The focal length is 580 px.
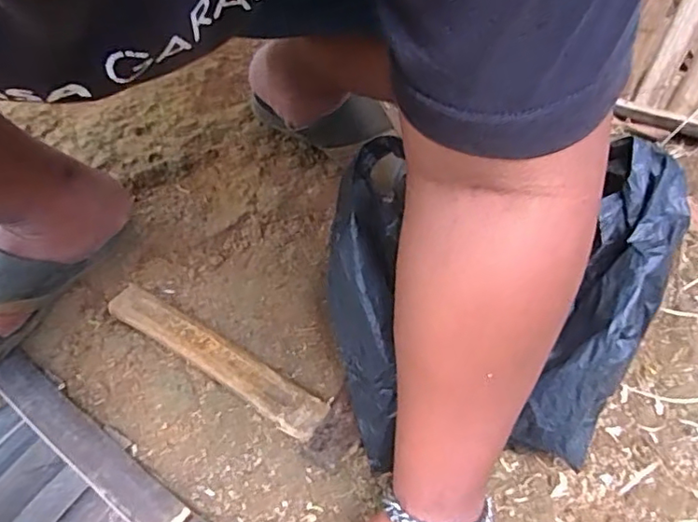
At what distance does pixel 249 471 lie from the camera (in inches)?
18.70

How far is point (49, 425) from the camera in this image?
0.48 meters

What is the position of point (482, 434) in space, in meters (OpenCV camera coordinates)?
(0.073, 0.095, 0.317)

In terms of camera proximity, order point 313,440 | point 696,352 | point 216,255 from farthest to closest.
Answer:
point 216,255 > point 696,352 > point 313,440

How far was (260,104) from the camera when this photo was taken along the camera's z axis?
715 mm

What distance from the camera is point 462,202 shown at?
0.27m

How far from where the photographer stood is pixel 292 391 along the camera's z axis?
499 millimetres

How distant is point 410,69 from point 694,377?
0.42 metres

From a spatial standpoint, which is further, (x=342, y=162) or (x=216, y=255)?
(x=342, y=162)

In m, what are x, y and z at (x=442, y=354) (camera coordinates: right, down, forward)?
(0.047, 0.047, 0.294)

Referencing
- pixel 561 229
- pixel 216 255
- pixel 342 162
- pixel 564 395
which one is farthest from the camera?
pixel 342 162

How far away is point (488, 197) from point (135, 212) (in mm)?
494

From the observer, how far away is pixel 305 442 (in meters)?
0.47

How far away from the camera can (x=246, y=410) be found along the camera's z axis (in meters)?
0.50

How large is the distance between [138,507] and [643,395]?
1.349ft

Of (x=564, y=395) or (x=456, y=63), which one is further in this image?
(x=564, y=395)

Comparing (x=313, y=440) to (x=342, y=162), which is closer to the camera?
(x=313, y=440)

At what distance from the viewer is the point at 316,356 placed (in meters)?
0.53

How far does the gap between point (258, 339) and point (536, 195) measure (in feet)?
1.17

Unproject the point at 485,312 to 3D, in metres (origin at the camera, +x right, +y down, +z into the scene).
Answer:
(0.064, 0.024, 0.273)

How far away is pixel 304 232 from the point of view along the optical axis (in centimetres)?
63.5

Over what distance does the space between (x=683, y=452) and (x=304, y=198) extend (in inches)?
17.28

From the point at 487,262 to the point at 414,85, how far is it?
0.08 m
